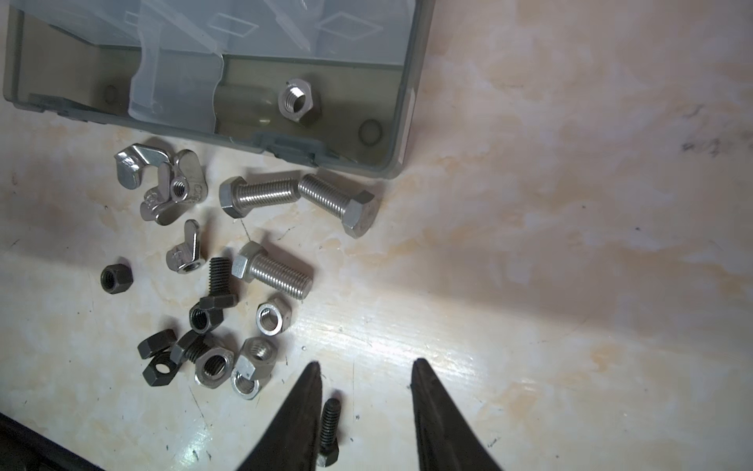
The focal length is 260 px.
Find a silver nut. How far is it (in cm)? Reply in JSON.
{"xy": [257, 357], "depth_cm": 18.8}
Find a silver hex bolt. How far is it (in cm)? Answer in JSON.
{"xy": [354, 210], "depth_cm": 14.9}
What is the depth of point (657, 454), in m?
0.133
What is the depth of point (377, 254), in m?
0.171
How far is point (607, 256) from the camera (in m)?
0.138
